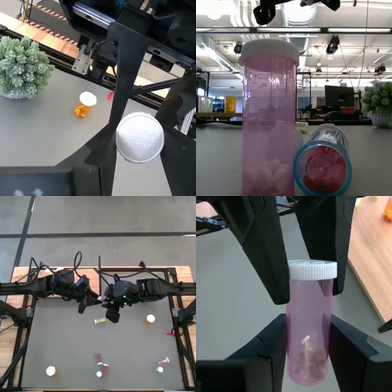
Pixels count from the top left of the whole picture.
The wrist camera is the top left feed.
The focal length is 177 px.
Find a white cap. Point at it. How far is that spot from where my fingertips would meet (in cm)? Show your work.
Where the fingertips would meet: pixel (138, 130), depth ≈ 11.0 cm
White cap: pixel (140, 138), depth ≈ 9.3 cm
Forward = object depth - fingertip depth = 9.3 - 11.0 = -1.7 cm
Right of the fingertips ≈ 0.0 cm
Down from the fingertips ≈ 0.1 cm
Total distance = sqrt(forward^2 + right^2 + down^2) = sqrt((-1.7)^2 + 0.0^2 + 0.1^2) = 1.7 cm
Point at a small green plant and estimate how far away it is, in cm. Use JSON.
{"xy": [17, 68], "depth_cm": 35.0}
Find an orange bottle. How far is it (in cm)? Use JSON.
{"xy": [84, 104], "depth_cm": 45.9}
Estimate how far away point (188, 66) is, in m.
0.14
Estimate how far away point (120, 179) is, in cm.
42.4
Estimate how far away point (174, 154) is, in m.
0.08
